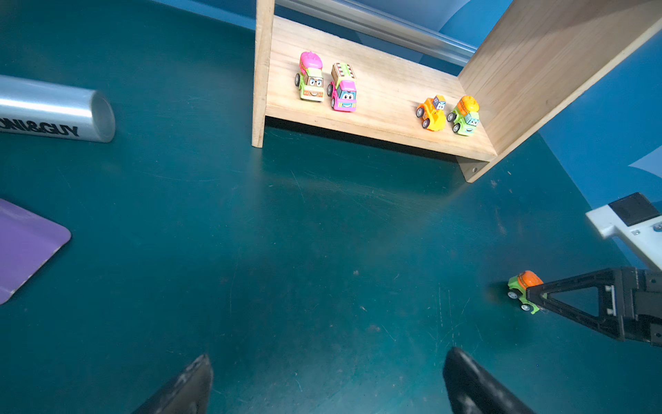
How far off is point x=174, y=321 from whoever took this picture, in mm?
203mm.
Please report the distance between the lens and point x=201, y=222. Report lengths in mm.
247mm.
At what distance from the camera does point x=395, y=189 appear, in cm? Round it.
36cm.
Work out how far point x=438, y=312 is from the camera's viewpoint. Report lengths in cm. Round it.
29cm.
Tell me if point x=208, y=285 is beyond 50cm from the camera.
No.
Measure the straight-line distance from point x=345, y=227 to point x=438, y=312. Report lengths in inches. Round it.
6in.
